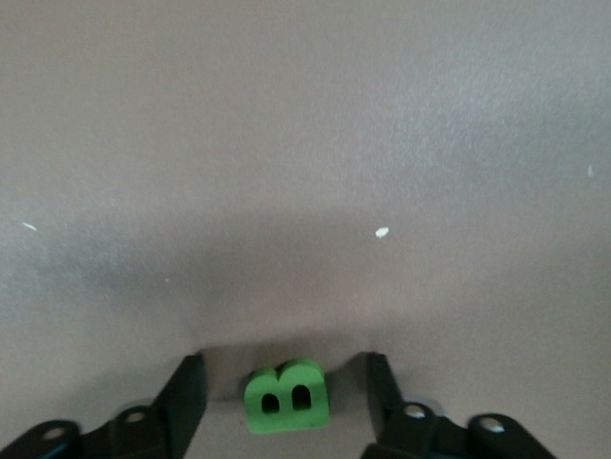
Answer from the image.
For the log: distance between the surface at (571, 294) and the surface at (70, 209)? Around 20 centimetres
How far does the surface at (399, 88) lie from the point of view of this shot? Around 15 centimetres
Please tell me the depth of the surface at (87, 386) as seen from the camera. Around 16 centimetres
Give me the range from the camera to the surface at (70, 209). Around 15 centimetres
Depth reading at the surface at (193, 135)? Around 15 centimetres
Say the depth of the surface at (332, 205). Around 15 centimetres
